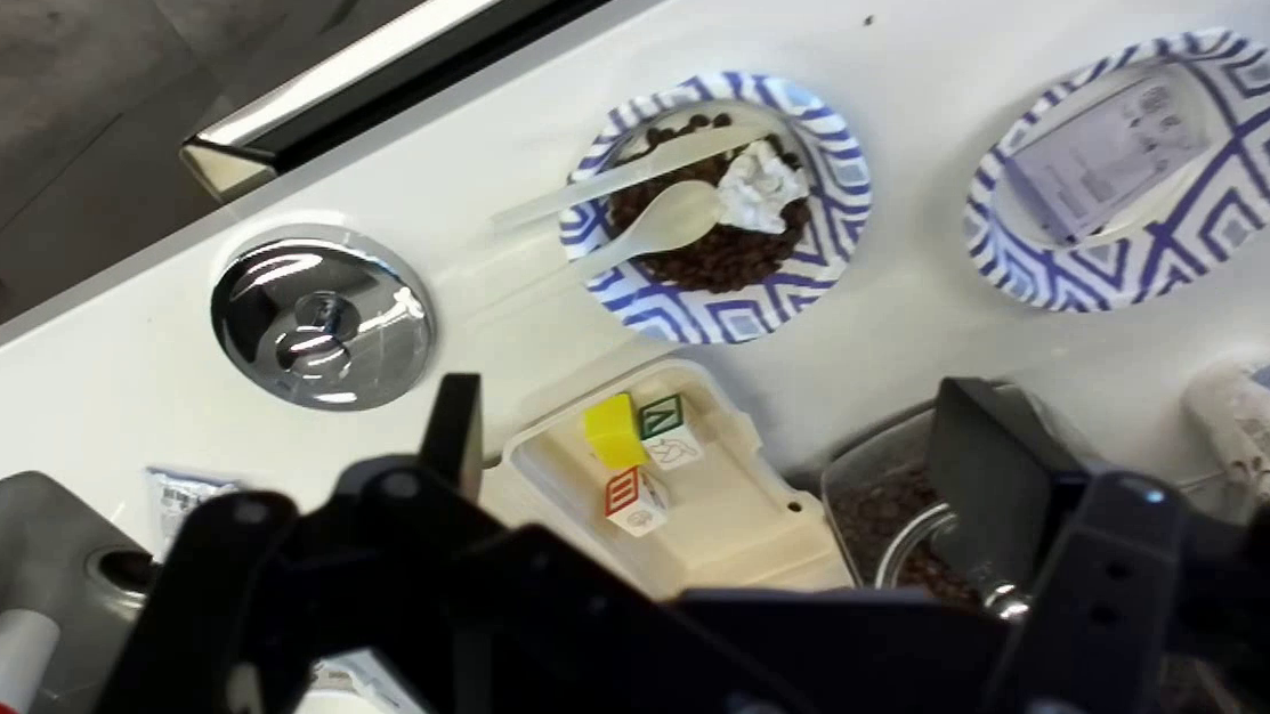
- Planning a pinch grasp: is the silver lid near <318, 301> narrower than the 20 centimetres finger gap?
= Yes.
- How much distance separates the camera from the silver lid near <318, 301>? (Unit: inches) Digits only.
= 18.8
